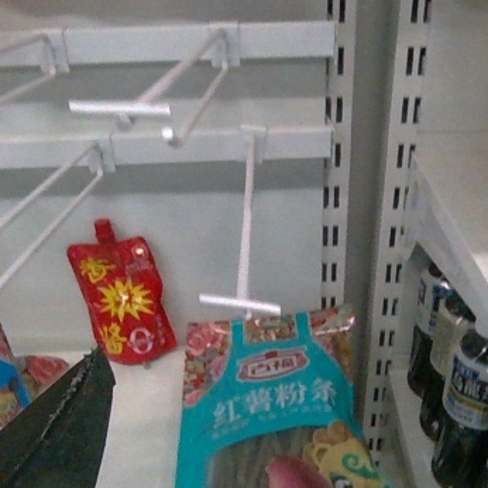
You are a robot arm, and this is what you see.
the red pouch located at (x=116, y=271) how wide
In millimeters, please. 89
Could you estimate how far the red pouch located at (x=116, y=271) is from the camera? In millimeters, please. 635
